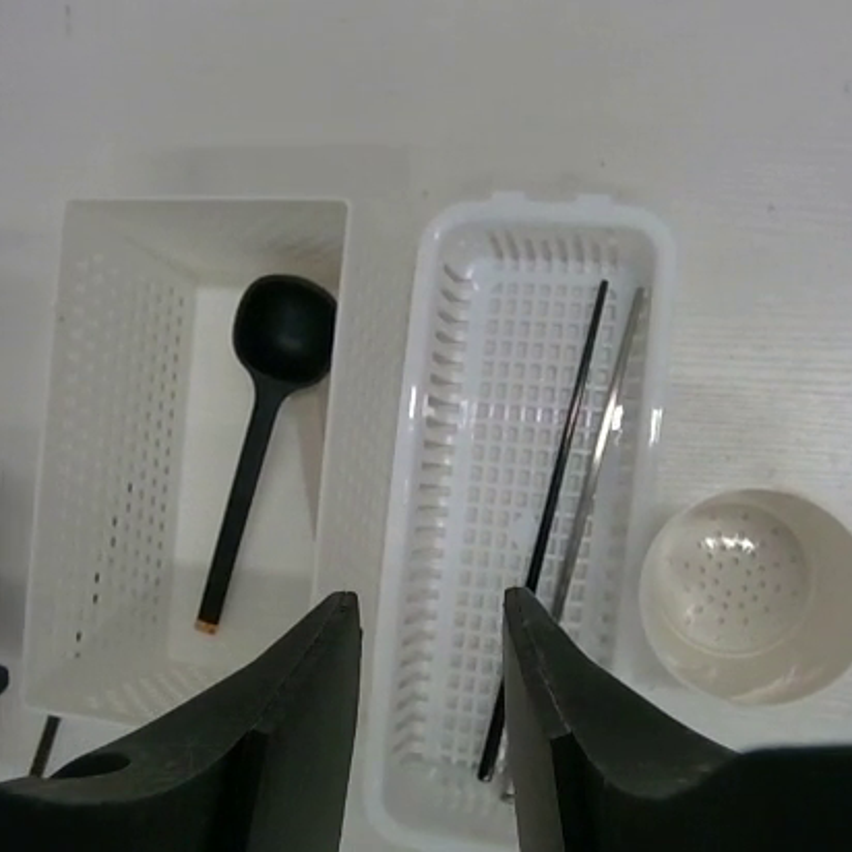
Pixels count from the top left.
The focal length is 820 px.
sideways move needed to align with the black spoon, in cm? -> Approximately 6.7 cm left.
